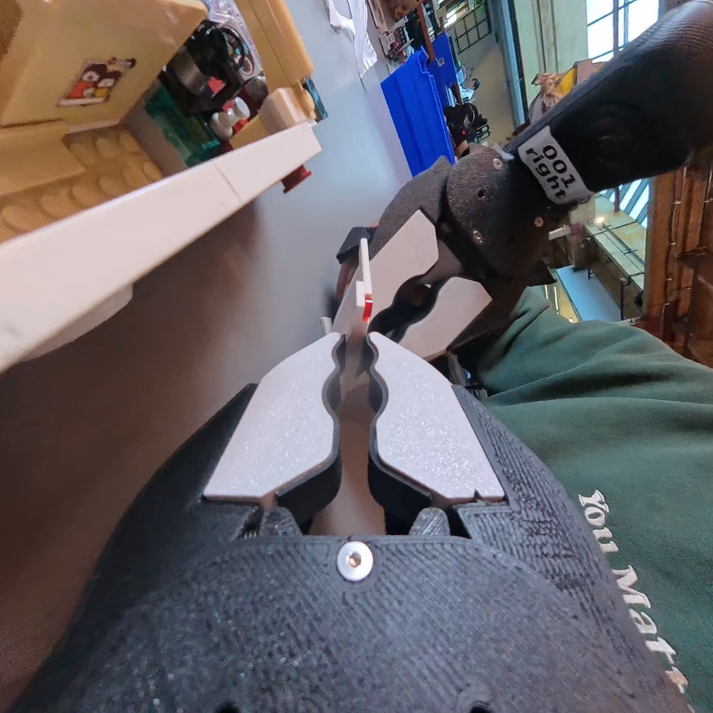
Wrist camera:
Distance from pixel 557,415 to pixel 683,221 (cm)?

587.3cm

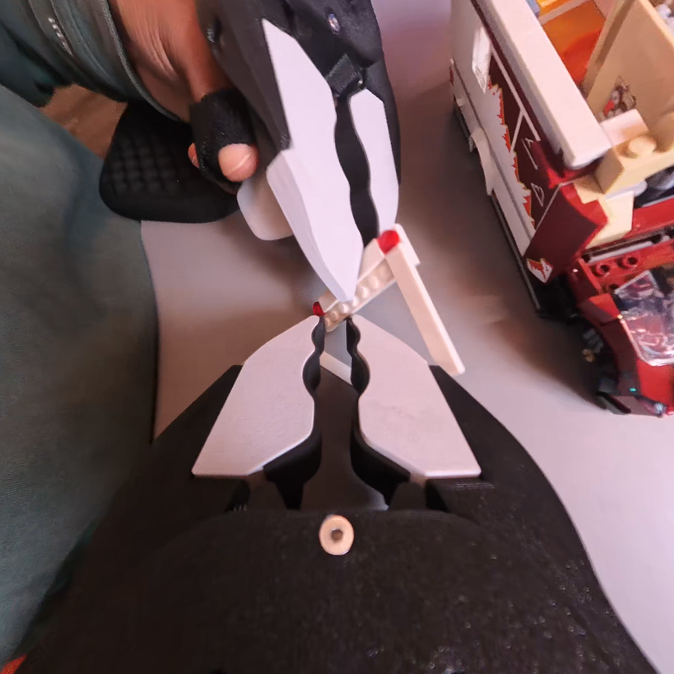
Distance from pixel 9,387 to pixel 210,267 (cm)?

12.7cm

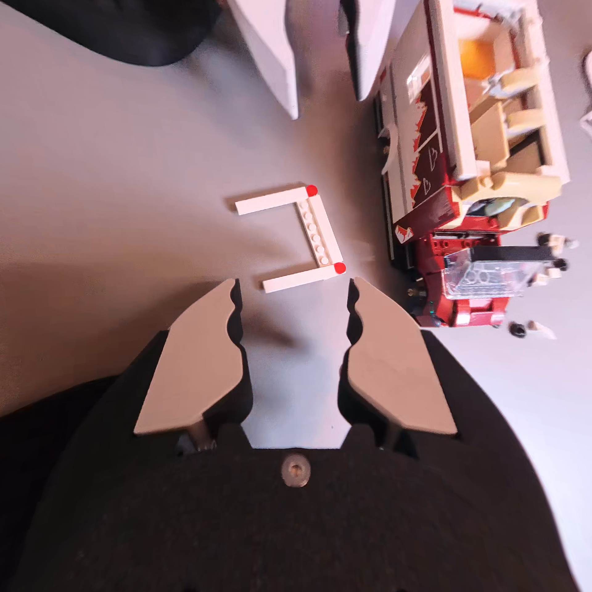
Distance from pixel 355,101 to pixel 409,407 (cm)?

21.9cm

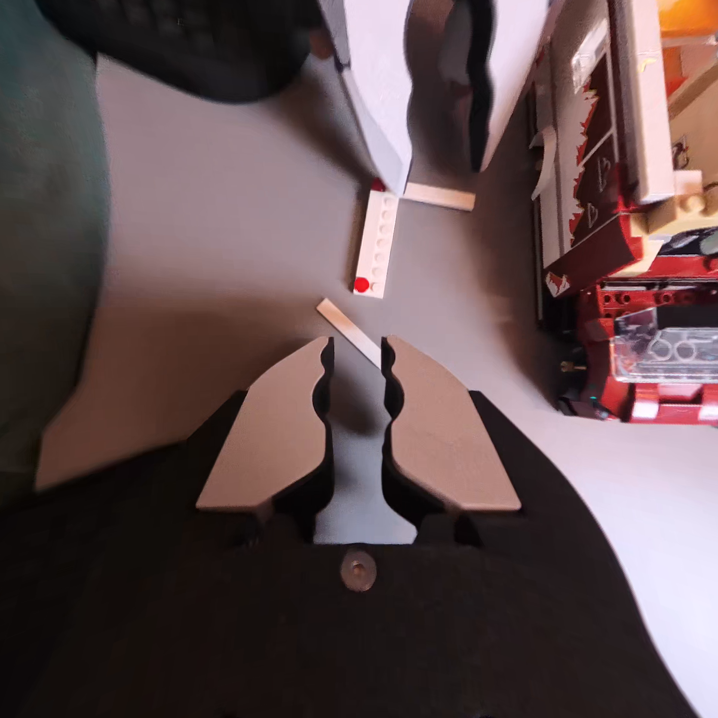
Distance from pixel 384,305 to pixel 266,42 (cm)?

15.8cm

